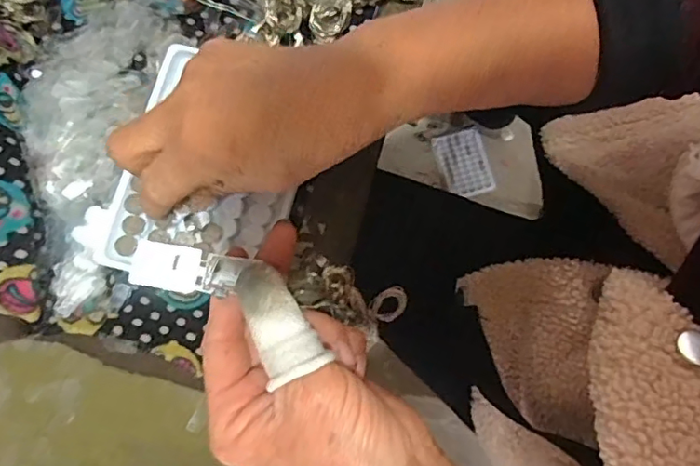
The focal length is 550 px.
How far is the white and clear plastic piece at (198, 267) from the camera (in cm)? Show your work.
Endpoints: (131, 260), (237, 280)
Real span ~ 4.9 cm
Span in pixels = sqrt((237 - 131)**2 + (280 - 260)**2) = 108 px
Depth = focal length * real span / span in pixels = 550 * 4.9 / 108 = 25.0 cm
